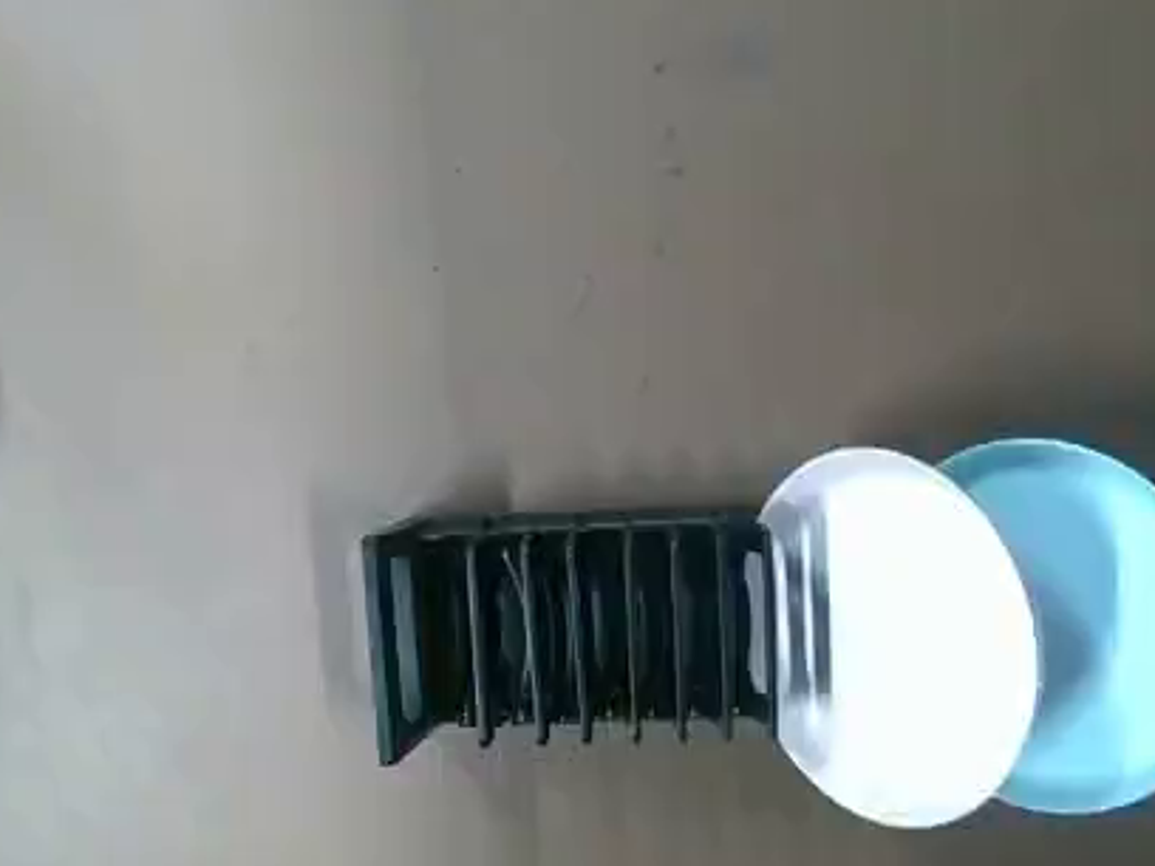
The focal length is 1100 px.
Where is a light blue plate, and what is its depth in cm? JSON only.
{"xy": [1119, 570], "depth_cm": 52.7}
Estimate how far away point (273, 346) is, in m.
0.622
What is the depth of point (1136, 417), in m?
0.598
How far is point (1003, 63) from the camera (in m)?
0.583
